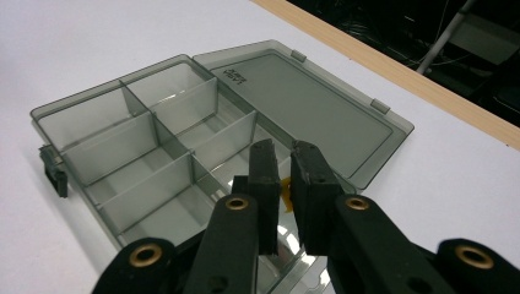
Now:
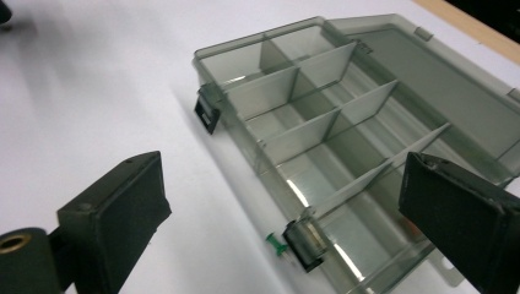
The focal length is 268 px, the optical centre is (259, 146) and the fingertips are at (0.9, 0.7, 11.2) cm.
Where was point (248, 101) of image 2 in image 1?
[102, 155]
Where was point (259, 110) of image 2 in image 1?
[123, 161]
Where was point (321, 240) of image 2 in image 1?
out of view
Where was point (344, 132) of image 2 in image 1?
[212, 170]
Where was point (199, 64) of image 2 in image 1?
[37, 125]
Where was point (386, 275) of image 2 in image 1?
out of view
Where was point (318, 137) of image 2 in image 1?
[186, 179]
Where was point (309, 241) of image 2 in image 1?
out of view
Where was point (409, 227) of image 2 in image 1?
[280, 261]
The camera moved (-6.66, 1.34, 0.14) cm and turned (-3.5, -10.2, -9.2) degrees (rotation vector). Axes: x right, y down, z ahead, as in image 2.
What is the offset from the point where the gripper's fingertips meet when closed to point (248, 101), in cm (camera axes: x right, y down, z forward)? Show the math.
Same point in image 1: (102, 155)
Lens distortion: small
Corrected for the turn = (102, 155) rotated by (3.5, 10.2, 9.2) degrees = (162, 119)
Parallax in x = 162 - 248 = -86 px
Pixels from centre = 162 - 259 = -97 px
Depth = (focal length * move right - pixels from centre * move ahead) / parallax = (268 * (-6.66) - (-97) * 0.14) / (-86) = (-1784.88 - (-13.58)) / (-86) = -1771.3 / (-86) = 20.6 cm
Right of the camera = (x - centre x) * depth / focal length = (248 - 259) * 20.6 / 268 = -0.8 cm
Down from the camera = (y - centre y) * depth / focal length = (101 - 146) * 20.6 / 268 = -3.5 cm
From the fingertips = (right, down, depth) - fingertips = (-0.8, -3.5, 20.6) - (0.9, 0.7, 11.2) = (-1.7, -4.2, 9.4) cm
Between the fingers? no
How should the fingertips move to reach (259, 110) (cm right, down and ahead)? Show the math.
Same point in image 1: (123, 161)
Lens distortion: small
Corrected for the turn = (123, 161) rotated by (3.5, 10.2, 9.2) degrees = (179, 127)
Parallax in x = 179 - 259 = -80 px
Pixels from centre = 179 - 259 = -80 px
Depth = (focal length * move right - pixels from centre * move ahead) / parallax = (268 * (-6.66) - (-80) * 0.14) / (-80) = (-1784.88 - (-11.2)) / (-80) = -1773.68 / (-80) = 22.2 cm
Right of the camera = (x - centre x) * depth / focal length = (259 - 259) * 22.2 / 268 = 0.0 cm
Down from the camera = (y - centre y) * depth / focal length = (110 - 146) * 22.2 / 268 = -3.0 cm
From the fingertips = (right, down, depth) - fingertips = (0.0, -3.0, 22.2) - (0.9, 0.7, 11.2) = (-0.9, -3.7, 11.0) cm
Between the fingers? no
